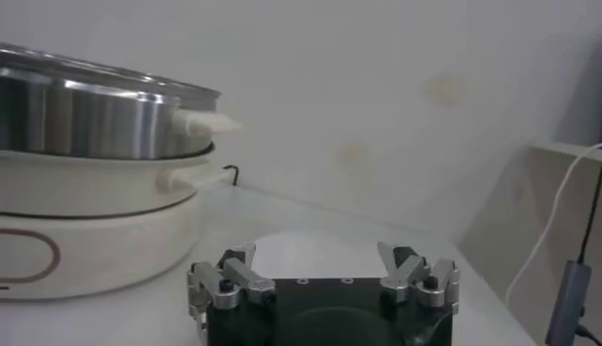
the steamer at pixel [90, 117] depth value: 26.3 centimetres
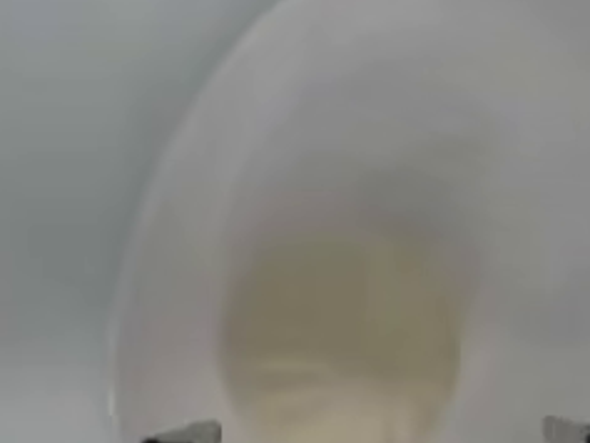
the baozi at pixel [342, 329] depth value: 27.6 centimetres
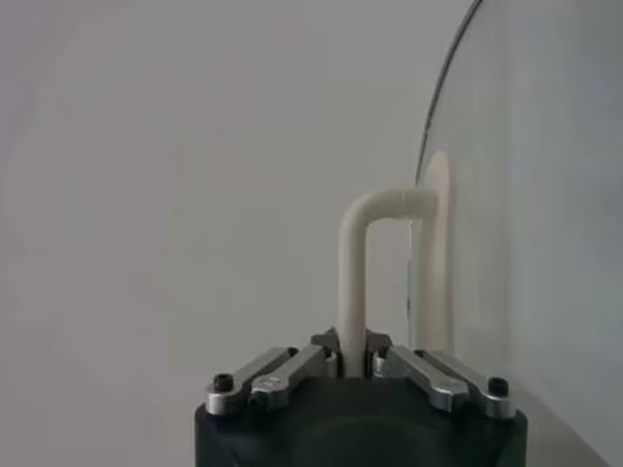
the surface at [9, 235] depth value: 59.3 centimetres
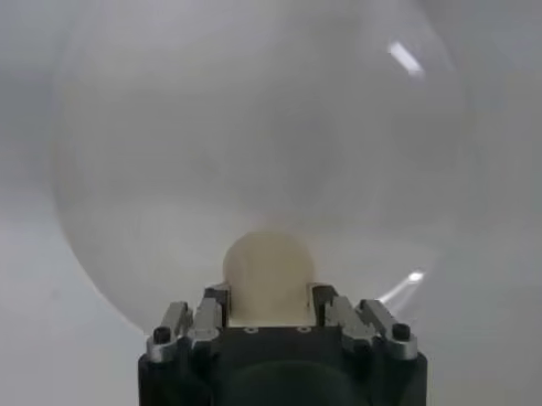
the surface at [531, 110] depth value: 32.1 centimetres
